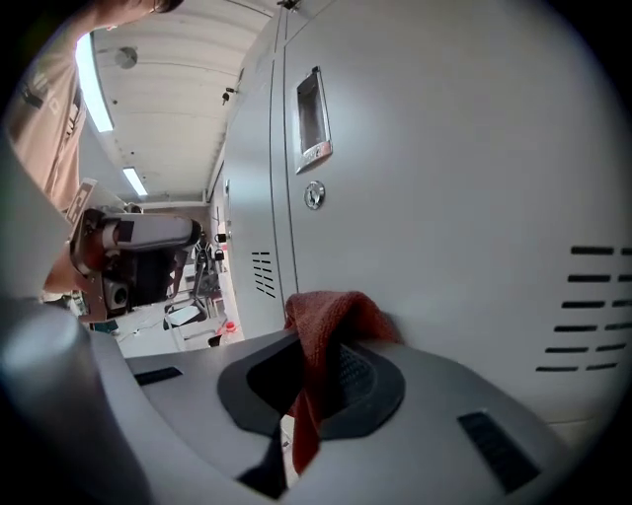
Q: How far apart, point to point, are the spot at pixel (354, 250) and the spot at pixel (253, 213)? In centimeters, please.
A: 16.7 cm
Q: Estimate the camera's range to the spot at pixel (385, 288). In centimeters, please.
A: 7.9 cm
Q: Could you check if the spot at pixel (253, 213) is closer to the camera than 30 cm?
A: yes
